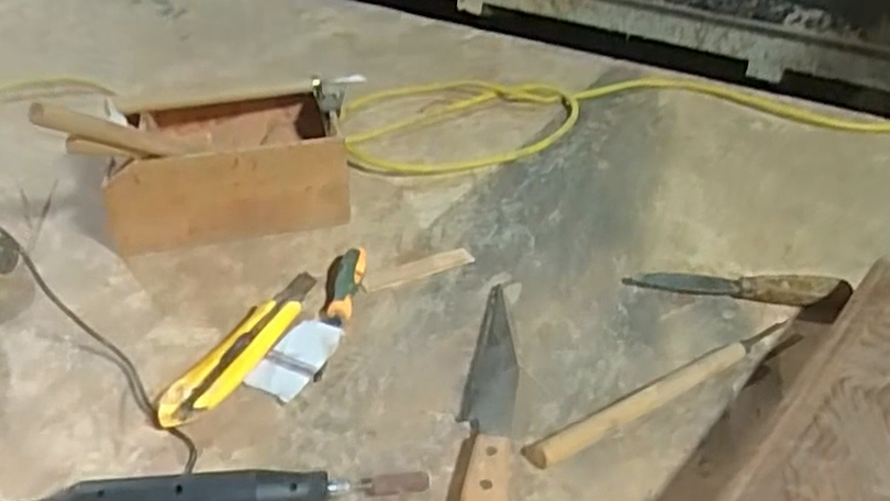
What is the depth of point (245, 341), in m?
0.537
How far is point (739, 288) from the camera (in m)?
0.596
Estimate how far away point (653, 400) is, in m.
0.505
